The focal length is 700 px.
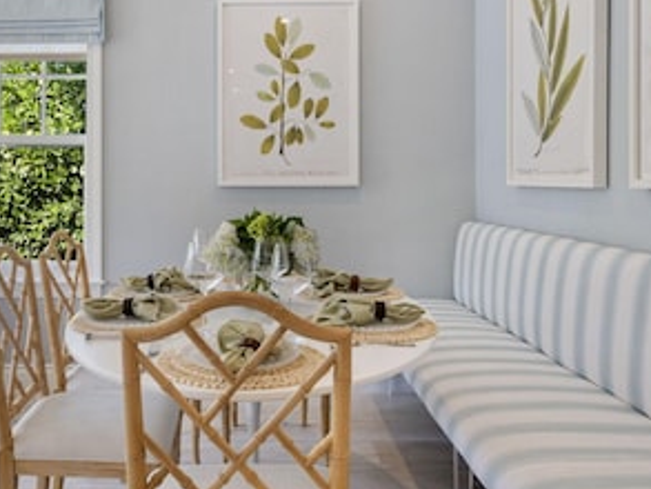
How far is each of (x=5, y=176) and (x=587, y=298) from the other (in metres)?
3.08

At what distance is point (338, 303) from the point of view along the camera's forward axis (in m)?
2.02

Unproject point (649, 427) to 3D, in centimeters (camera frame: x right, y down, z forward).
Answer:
(82, 46, 192)

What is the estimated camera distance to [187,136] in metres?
3.68

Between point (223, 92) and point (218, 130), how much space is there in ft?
0.66

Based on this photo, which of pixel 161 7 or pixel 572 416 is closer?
pixel 572 416

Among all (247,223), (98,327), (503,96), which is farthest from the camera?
(503,96)

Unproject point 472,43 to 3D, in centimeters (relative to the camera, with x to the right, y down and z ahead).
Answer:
(78, -109, 376)

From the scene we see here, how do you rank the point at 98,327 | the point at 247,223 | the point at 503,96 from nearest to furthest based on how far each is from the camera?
1. the point at 98,327
2. the point at 247,223
3. the point at 503,96

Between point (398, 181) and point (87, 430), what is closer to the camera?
point (87, 430)

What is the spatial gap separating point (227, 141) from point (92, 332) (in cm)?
201

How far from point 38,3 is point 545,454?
10.5 feet

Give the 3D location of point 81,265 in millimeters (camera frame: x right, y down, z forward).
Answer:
(-1031, 85, 2866)

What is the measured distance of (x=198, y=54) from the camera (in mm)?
3635

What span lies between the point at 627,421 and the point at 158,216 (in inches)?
98.5

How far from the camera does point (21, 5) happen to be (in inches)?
137

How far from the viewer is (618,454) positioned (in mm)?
1737

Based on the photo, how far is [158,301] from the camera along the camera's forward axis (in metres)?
2.02

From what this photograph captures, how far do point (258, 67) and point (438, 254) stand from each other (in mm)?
1388

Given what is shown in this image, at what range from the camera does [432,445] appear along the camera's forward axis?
3.17 m

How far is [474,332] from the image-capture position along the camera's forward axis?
2925 mm

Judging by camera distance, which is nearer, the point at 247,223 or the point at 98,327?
the point at 98,327

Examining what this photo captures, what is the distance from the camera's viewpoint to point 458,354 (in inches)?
102
